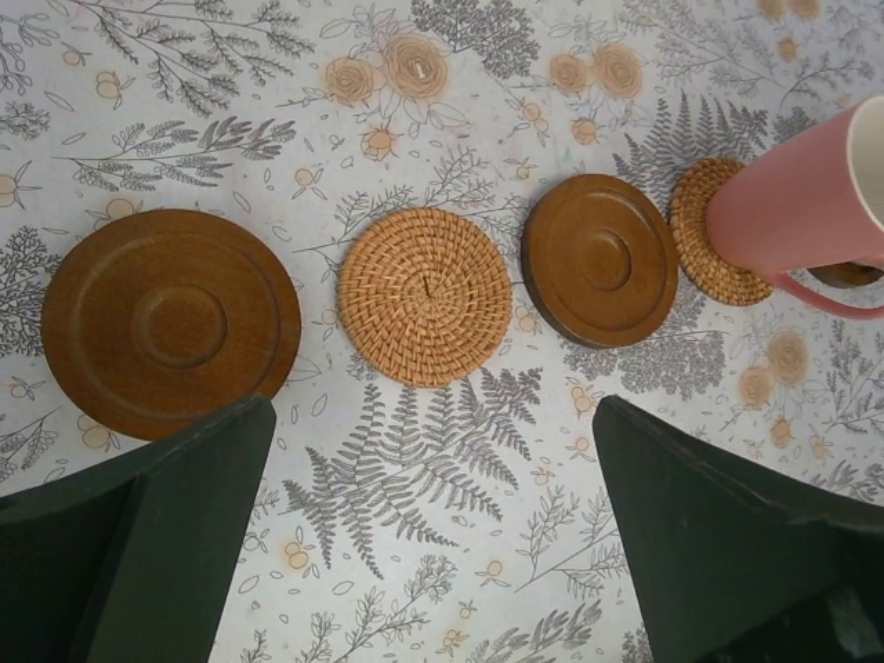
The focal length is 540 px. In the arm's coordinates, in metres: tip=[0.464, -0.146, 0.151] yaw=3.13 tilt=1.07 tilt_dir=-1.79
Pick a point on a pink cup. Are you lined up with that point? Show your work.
Pink cup: pixel (803, 207)
Spot straight below the gripper: (343, 415)
Offset right in the image ≈ 0.231 m
Offset up in the image ≈ 0.112 m
Image right, in the arm's axes = (cos(yaw), sin(yaw)) = (cos(3.13), sin(3.13)) = (-1.000, 0.012)
Image up, in the arm's axes = (-sin(yaw), cos(yaw)) = (-0.012, -1.000)
Move = offset right × image right + offset up × image up = 0.231 × (-1.000, 0.012) + 0.112 × (-0.012, -1.000) = (-0.232, -0.109) m
Goal = tip + move = (0.464, -0.146) + (-0.232, -0.109) = (0.232, -0.255) m
Length of the move = √((-0.232)² + (-0.109)²) = 0.256 m
Lined up (within 0.02 m)? 0.256 ≥ 0.02, so no
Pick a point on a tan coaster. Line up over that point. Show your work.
Tan coaster: pixel (424, 297)
Spot straight below the gripper: (343, 415)
Offset right in the image ≈ 0.040 m
Offset up in the image ≈ 0.063 m
Image right, in the arm's axes = (cos(yaw), sin(yaw)) = (cos(3.13), sin(3.13)) = (-1.000, 0.012)
Image up, in the arm's axes = (-sin(yaw), cos(yaw)) = (-0.012, -1.000)
Move = offset right × image right + offset up × image up = 0.040 × (-1.000, 0.012) + 0.063 × (-0.012, -1.000) = (-0.041, -0.063) m
Goal = tip + move = (0.464, -0.146) + (-0.041, -0.063) = (0.423, -0.209) m
Length of the move = √((-0.041)² + (-0.063)²) = 0.075 m
Lined up before the move (within 0.02 m)? 0.075 ≥ 0.02, so no
